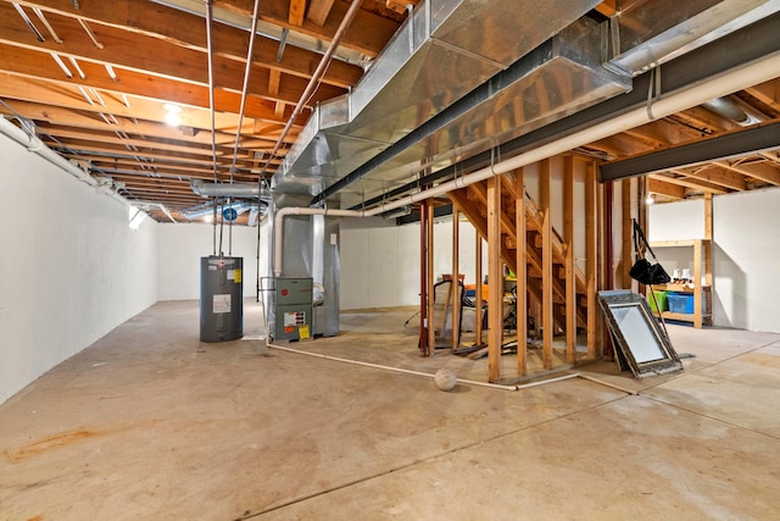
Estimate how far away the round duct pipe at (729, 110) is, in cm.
250.6
